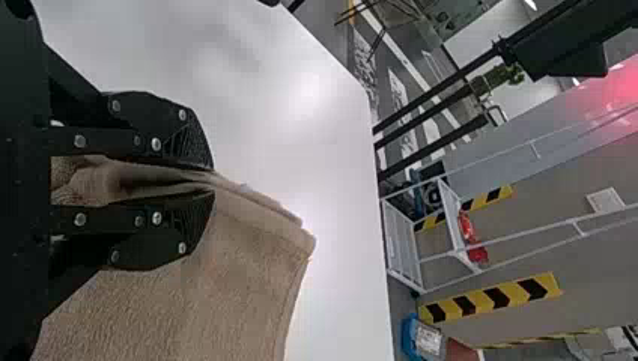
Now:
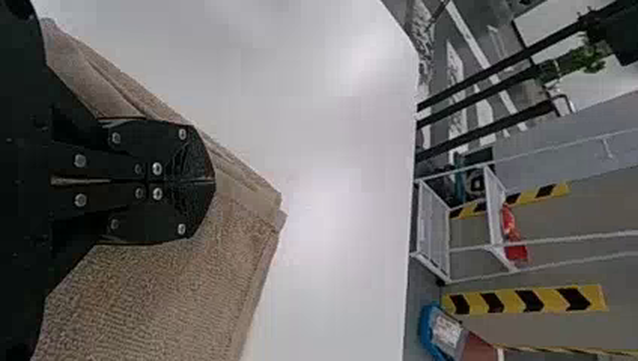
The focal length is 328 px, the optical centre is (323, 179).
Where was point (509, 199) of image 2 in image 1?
[464, 206]
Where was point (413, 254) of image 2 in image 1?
[387, 270]
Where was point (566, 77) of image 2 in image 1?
[495, 90]
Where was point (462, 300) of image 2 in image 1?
[438, 308]
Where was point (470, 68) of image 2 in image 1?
[412, 91]
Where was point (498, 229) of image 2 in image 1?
[459, 235]
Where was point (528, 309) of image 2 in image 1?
[497, 305]
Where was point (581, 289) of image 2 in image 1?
[537, 279]
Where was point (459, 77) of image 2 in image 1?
[404, 100]
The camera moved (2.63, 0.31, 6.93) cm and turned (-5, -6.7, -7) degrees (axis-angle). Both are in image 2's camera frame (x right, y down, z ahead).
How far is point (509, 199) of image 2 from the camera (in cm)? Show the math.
Same point in image 1: (464, 206)
Lens distortion: small
Corrected for the turn = (464, 206) rotated by (5, 6.7, 7) degrees = (508, 198)
Parallax in x = 508 - 509 = -1 px, too small to triangulate
Estimated depth ≈ 206.3 cm
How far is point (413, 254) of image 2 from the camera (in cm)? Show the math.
Same point in image 1: (387, 270)
Lens distortion: small
Corrected for the turn = (387, 270) rotated by (5, 6.7, 7) degrees = (416, 251)
Parallax in x = 416 - 413 = 3 px, too small to triangulate
Estimated depth ≈ 186.7 cm
